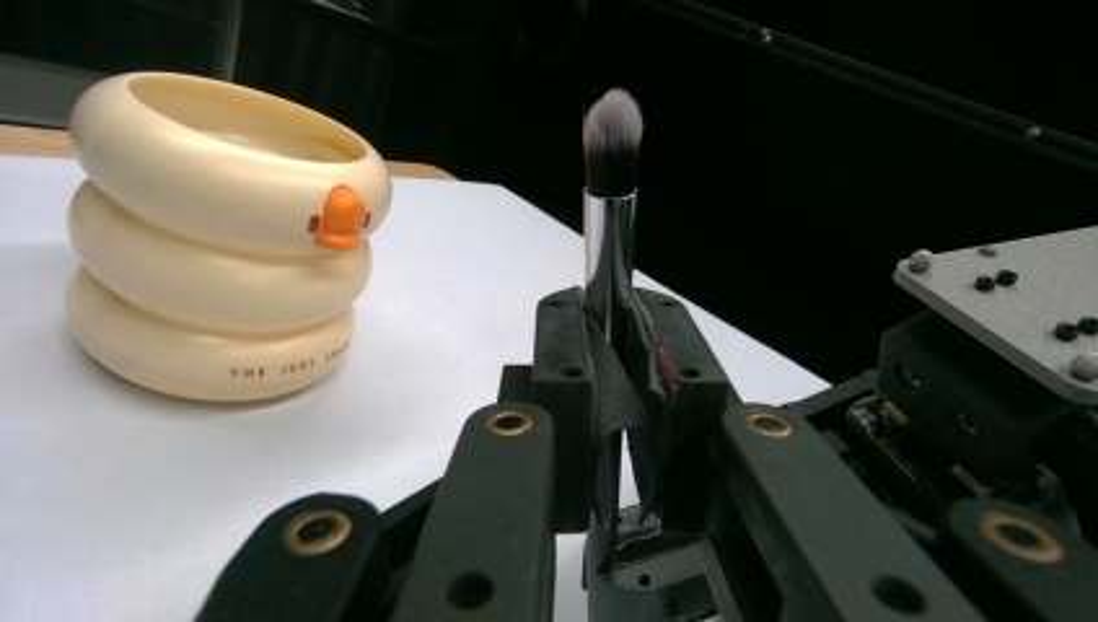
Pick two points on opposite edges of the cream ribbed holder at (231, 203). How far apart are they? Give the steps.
Actual size ≈ 12.8 cm
Edges: (223, 400), (232, 84)
Apparent size = √((232 - 223)² + (400 - 84)²) = 316 px
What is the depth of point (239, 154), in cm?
17.3
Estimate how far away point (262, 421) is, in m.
0.215
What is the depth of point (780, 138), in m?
1.119
